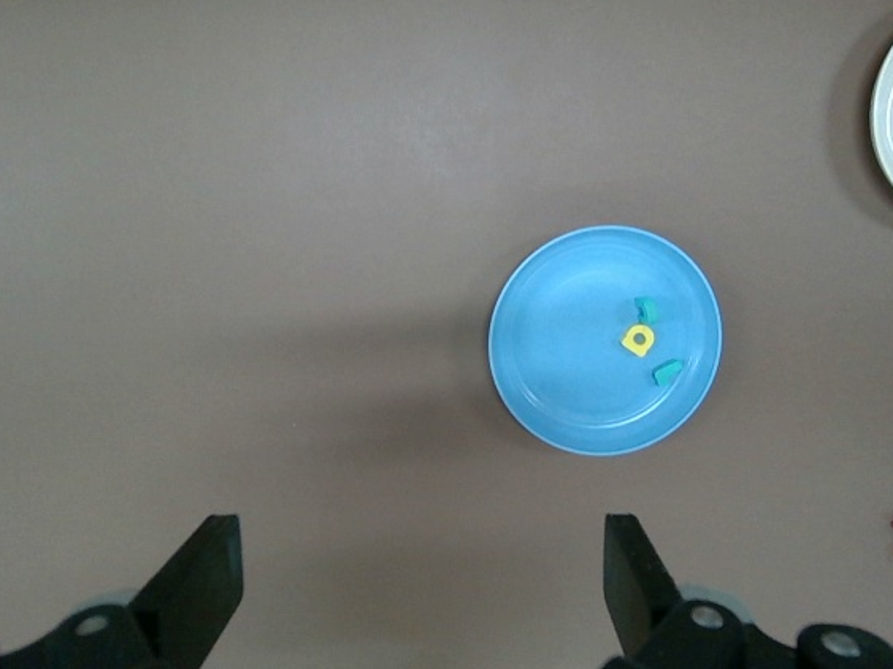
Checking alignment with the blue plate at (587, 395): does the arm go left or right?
right
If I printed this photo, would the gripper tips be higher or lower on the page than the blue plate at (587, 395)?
lower
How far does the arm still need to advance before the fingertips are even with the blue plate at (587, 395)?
around 37.1 centimetres
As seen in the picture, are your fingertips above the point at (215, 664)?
yes
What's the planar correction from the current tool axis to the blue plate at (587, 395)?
right by 11.8 centimetres, then down by 5.8 centimetres
